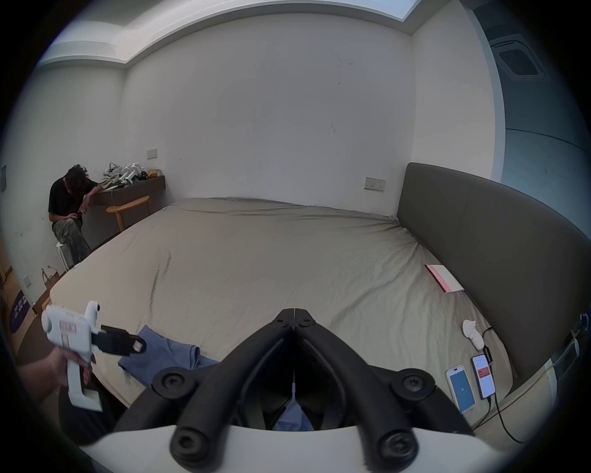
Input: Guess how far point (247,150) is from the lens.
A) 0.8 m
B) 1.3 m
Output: B
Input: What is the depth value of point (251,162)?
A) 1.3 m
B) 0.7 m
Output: A
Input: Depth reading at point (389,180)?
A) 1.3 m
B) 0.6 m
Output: A
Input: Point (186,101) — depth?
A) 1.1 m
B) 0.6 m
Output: A
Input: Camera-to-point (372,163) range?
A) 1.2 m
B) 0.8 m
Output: A
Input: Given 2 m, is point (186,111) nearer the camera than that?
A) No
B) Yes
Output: B
